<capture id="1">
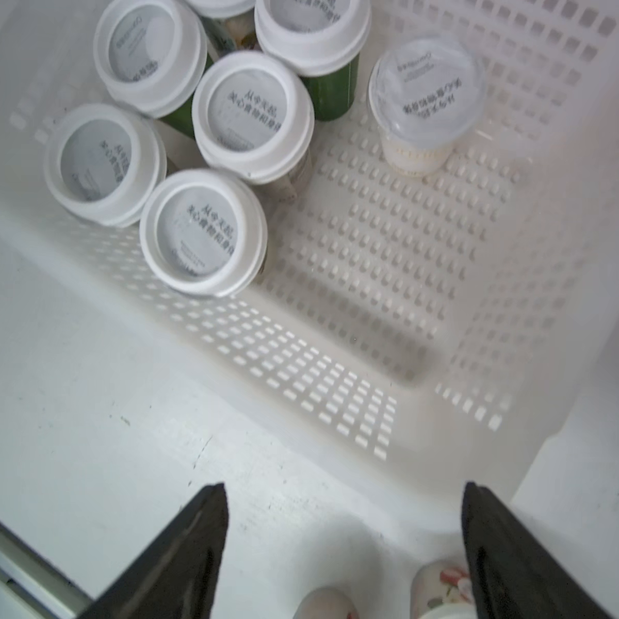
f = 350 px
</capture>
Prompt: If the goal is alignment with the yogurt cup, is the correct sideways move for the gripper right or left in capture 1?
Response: Right

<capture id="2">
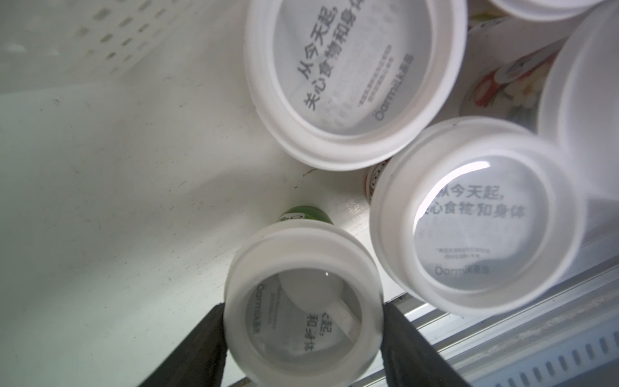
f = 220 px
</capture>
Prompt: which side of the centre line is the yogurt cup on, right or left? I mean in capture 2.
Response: Right

